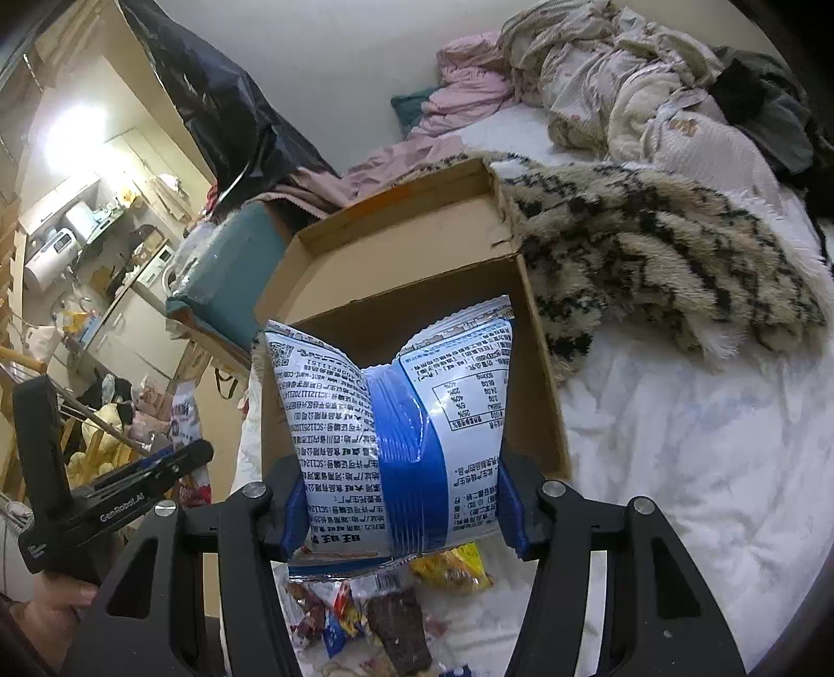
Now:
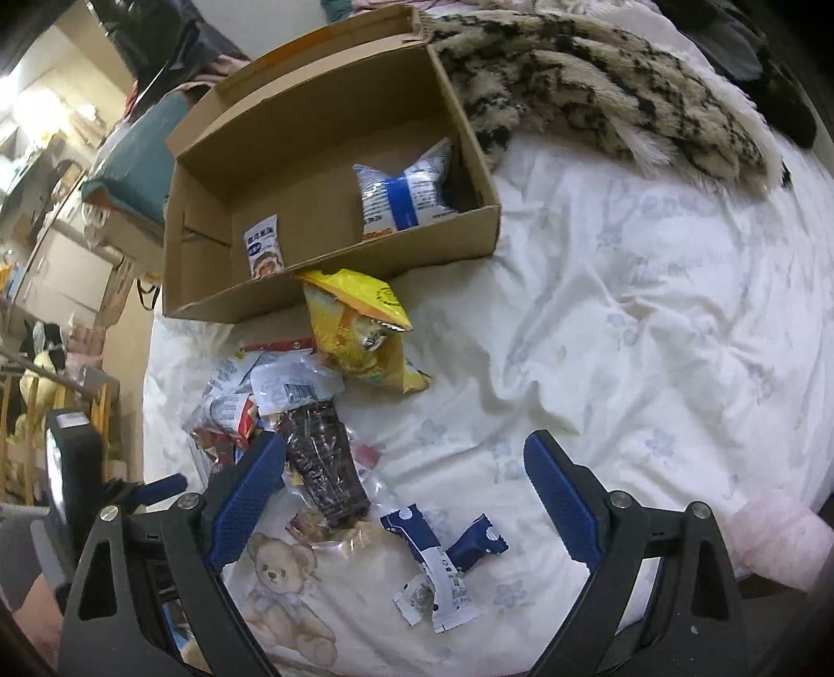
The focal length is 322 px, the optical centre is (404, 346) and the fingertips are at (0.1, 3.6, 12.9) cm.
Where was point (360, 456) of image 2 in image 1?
[430, 628]
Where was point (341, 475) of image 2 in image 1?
[413, 642]
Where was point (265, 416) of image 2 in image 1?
[357, 599]
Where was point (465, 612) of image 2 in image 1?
out of view
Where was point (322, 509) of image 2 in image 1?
[394, 662]
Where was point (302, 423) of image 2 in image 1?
[386, 606]
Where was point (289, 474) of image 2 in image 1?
[371, 637]
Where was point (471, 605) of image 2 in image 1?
out of view
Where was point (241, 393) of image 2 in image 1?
[337, 578]
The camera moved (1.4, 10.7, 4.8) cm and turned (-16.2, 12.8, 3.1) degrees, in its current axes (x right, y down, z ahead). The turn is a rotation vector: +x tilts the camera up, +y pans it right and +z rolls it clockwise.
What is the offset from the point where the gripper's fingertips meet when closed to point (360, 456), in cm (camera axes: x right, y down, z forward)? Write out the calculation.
In image 1: (430, 628)
Lens distortion: too large to triangulate
Depth ≈ 22.3 cm
Right of the camera ≈ -3.2 cm
Down from the camera ≈ 8.0 cm
Offset = (right, down, depth) - fingertips = (-3.2, 8.0, 22.3) - (0.1, 3.6, 12.9) = (-3.3, 4.4, 9.4) cm
Between the fingers? no
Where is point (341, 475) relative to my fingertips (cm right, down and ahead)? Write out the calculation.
In image 1: (413, 642)
Lens distortion: too large to triangulate
Depth ≈ 20.4 cm
Right of the camera ≈ -4.3 cm
Down from the camera ≈ 8.8 cm
Offset = (right, down, depth) - fingertips = (-4.3, 8.8, 20.4) - (0.1, 3.6, 12.9) = (-4.4, 5.2, 7.5) cm
Between the fingers? no
